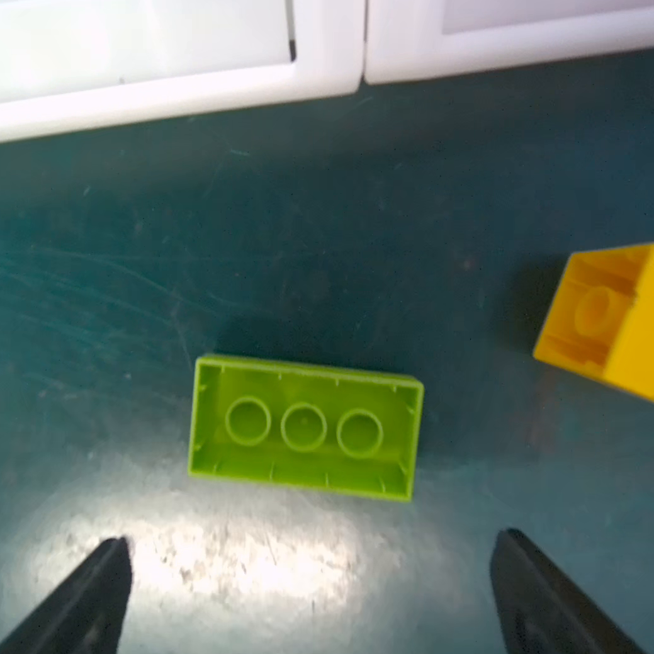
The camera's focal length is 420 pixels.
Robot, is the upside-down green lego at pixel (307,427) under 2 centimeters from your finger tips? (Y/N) N
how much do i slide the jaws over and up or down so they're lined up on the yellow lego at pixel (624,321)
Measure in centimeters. Roughly 7.4 centimeters to the right and 4.5 centimeters up.
